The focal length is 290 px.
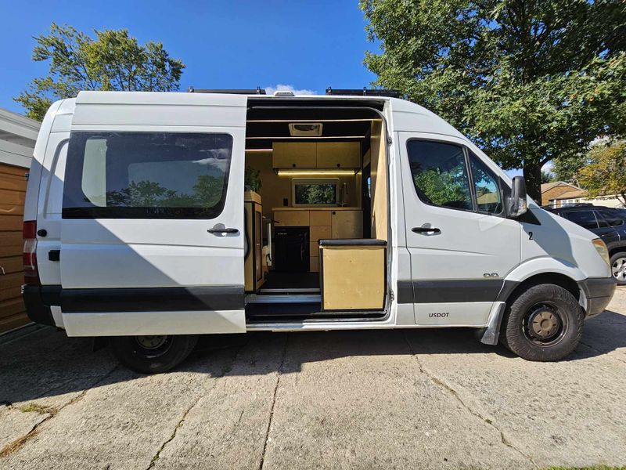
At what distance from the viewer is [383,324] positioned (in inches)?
110

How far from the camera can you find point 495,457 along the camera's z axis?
181 centimetres

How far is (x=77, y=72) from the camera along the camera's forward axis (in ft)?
55.0

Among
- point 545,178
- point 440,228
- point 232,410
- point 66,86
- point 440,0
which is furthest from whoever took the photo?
point 545,178

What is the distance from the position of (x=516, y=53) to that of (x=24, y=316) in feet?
35.5

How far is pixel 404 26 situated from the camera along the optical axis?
7.26 metres

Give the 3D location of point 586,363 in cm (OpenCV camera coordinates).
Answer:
(281, 132, 293)

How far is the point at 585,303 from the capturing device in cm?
294

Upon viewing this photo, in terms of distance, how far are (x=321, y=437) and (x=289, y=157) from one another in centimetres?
460

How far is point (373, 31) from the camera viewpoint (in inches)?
310

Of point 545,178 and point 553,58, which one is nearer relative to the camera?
point 553,58

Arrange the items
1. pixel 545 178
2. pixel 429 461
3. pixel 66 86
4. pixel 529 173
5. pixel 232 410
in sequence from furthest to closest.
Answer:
pixel 545 178 → pixel 66 86 → pixel 529 173 → pixel 232 410 → pixel 429 461

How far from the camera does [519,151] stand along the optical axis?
6934mm

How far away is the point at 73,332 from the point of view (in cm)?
252

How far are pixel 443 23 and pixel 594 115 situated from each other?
3.91 meters

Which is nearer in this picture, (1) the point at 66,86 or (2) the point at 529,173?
(2) the point at 529,173

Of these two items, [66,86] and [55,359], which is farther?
[66,86]

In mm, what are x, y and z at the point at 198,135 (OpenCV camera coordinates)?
(-1062, -924, 2641)

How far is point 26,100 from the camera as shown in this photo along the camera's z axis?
1631 cm

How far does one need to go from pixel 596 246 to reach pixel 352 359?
2.84 m

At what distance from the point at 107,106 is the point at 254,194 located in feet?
5.12

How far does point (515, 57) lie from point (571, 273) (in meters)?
6.31

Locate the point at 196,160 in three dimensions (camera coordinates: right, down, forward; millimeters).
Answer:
(-1093, -698, 2662)
